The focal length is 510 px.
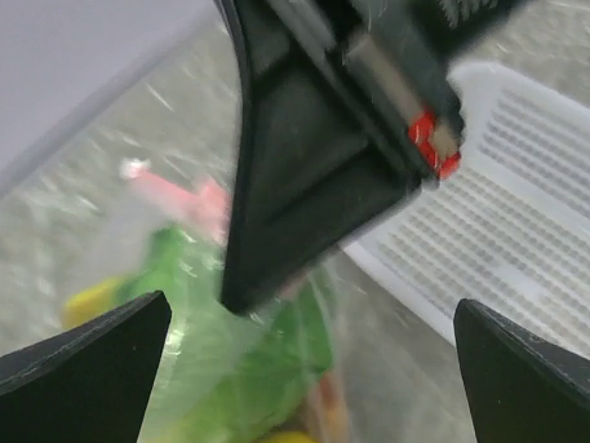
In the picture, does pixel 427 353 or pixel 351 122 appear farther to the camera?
pixel 427 353

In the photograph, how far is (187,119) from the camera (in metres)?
0.651

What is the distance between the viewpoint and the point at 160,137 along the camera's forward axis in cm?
63.7

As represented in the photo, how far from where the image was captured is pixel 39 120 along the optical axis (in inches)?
24.87

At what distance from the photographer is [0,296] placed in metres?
0.526

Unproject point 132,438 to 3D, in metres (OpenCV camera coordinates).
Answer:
(-0.041, 0.054, 0.126)

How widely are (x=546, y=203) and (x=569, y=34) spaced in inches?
12.32

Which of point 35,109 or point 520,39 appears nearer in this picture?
point 35,109

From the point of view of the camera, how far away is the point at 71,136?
0.653 meters

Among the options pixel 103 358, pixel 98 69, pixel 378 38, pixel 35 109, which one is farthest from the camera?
pixel 98 69

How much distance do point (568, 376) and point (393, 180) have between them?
0.300 ft

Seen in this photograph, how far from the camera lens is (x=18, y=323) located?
1.660 feet

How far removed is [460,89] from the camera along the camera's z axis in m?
0.523

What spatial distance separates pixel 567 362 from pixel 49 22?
2.134 ft

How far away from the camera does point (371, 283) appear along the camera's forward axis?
492 millimetres

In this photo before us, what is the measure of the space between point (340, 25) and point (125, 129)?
0.547m

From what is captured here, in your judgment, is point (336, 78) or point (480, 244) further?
point (480, 244)

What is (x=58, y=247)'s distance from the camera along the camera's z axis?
1.820 feet

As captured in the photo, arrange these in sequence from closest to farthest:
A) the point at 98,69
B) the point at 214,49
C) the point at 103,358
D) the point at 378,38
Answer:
the point at 103,358
the point at 378,38
the point at 98,69
the point at 214,49

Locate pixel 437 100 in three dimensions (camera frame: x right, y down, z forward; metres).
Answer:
(0.041, -0.035, 0.147)

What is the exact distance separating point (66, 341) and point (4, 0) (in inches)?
22.20

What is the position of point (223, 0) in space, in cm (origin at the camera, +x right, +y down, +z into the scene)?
(-2.1, -6.4, 15.2)

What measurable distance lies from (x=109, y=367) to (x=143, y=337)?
0.021m
